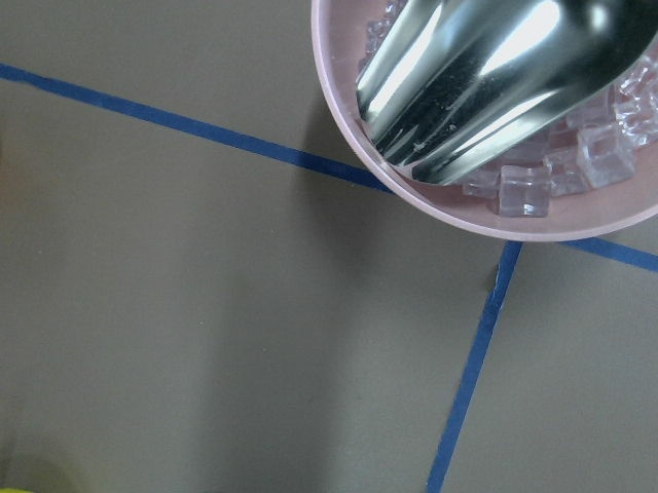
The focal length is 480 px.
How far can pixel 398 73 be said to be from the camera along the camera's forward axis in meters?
0.236

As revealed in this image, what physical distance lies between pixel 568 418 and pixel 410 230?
0.511ft

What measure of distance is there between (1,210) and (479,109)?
323mm

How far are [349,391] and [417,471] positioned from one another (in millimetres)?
69

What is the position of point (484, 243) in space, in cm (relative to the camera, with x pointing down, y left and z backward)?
(-0.1, -9.9, -30.4)

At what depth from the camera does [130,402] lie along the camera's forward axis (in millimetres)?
328

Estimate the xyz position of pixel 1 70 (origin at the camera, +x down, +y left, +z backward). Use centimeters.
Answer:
(-12.2, 23.0, -33.0)

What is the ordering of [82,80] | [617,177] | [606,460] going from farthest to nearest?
[82,80] > [606,460] > [617,177]

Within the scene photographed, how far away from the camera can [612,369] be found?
29.9 cm

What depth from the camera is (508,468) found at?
1.005 feet

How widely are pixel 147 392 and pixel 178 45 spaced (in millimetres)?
237

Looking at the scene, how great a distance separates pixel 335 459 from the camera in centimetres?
31.6

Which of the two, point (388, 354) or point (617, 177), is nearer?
point (617, 177)

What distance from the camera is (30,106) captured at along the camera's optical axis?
1.079 ft

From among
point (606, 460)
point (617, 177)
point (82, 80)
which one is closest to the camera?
point (617, 177)

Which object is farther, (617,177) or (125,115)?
(125,115)

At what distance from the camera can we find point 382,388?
0.312 m

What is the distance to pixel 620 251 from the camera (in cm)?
29.6

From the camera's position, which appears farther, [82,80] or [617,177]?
[82,80]

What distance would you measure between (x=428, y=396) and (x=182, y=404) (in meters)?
0.166

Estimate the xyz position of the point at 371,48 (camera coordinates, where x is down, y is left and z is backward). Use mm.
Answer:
(-109, -23, -265)

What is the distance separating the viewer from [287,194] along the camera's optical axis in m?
0.314
